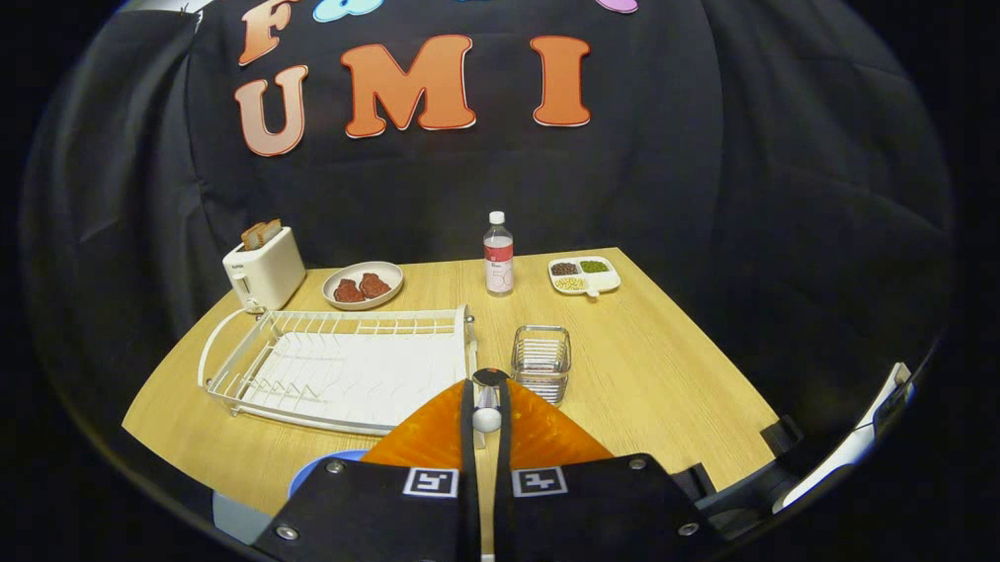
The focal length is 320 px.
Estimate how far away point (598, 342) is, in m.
0.48
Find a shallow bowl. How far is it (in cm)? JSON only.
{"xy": [363, 282], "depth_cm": 70.2}
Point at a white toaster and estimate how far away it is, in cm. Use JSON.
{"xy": [265, 269], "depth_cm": 57.6}
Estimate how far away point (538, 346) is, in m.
0.42
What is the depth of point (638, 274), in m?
0.68
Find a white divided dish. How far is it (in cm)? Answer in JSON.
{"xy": [583, 275], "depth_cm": 66.7}
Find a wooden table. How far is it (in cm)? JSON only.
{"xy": [632, 356], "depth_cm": 43.4}
